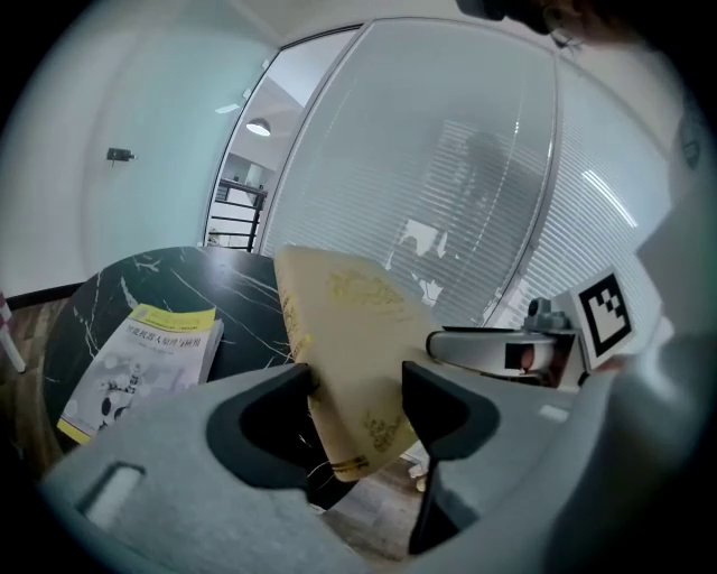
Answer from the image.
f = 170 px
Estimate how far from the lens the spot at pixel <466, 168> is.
around 52.0 cm
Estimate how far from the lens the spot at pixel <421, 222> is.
around 60.9 cm
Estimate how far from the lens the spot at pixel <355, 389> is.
around 8.8 cm
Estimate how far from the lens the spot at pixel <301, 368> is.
around 8.1 cm
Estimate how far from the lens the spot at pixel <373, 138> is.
around 58.8 cm
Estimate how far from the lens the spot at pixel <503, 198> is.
around 48.8 cm
